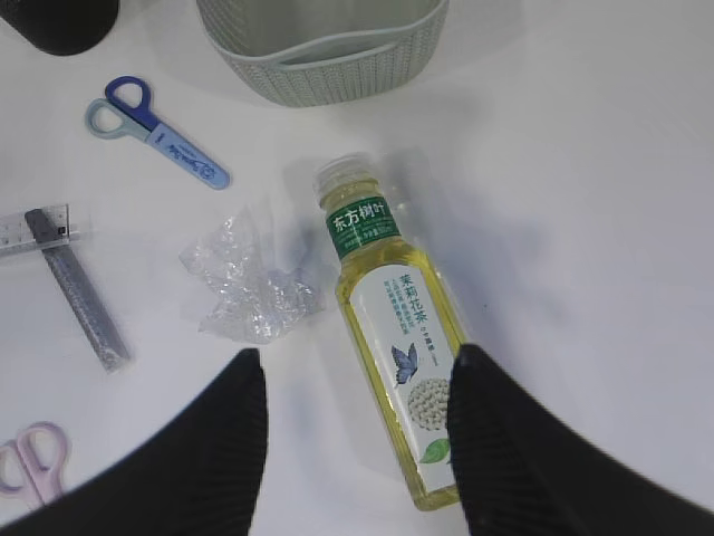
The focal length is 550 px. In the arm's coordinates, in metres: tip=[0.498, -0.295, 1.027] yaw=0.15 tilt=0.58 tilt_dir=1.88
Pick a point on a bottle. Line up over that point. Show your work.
Bottle: pixel (399, 317)
Going straight down, the gripper lands at: (382, 341)
Error right in the image ≈ 0.010 m
Error up in the image ≈ 0.012 m
Image right, in the arm's axes = (cos(yaw), sin(yaw)) = (cos(0.15), sin(0.15)) = (0.989, 0.149)
Image up, in the arm's axes = (-sin(yaw), cos(yaw)) = (-0.149, 0.989)
Move = error right × image right + error up × image up = 0.010 × (0.989, 0.149) + 0.012 × (-0.149, 0.989) = (0.008, 0.013) m
Target = tip + move = (0.498, -0.295) + (0.008, 0.013) = (0.506, -0.282) m
Distance to move = √(0.008² + 0.013²) = 0.015 m
Lined up to begin with (within 0.02 m)? 0.015 < 0.02, so yes
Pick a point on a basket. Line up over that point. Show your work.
Basket: pixel (304, 53)
Going straight down, the gripper lands at: (382, 341)
Error right in the image ≈ -0.039 m
Error up in the image ≈ 0.157 m
Image right, in the arm's axes = (cos(yaw), sin(yaw)) = (cos(0.15), sin(0.15)) = (0.989, 0.149)
Image up, in the arm's axes = (-sin(yaw), cos(yaw)) = (-0.149, 0.989)
Move = error right × image right + error up × image up = -0.039 × (0.989, 0.149) + 0.157 × (-0.149, 0.989) = (-0.062, 0.149) m
Target = tip + move = (0.498, -0.295) + (-0.062, 0.149) = (0.436, -0.146) m
Distance to move = √((-0.062)² + 0.149²) = 0.161 m
Lined up to begin with (within 0.02 m)? 0.161 ≥ 0.02, so no
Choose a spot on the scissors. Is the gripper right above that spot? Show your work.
Scissors: pixel (140, 123)
Going straight down, the gripper lands at: (382, 341)
Error right in the image ≈ -0.177 m
Error up in the image ≈ 0.157 m
Image right, in the arm's axes = (cos(yaw), sin(yaw)) = (cos(0.15), sin(0.15)) = (0.989, 0.149)
Image up, in the arm's axes = (-sin(yaw), cos(yaw)) = (-0.149, 0.989)
Move = error right × image right + error up × image up = -0.177 × (0.989, 0.149) + 0.157 × (-0.149, 0.989) = (-0.198, 0.129) m
Target = tip + move = (0.498, -0.295) + (-0.198, 0.129) = (0.300, -0.166) m
Distance to move = √((-0.198)² + 0.129²) = 0.236 m
Lined up (within 0.02 m)? 0.236 ≥ 0.02, so no
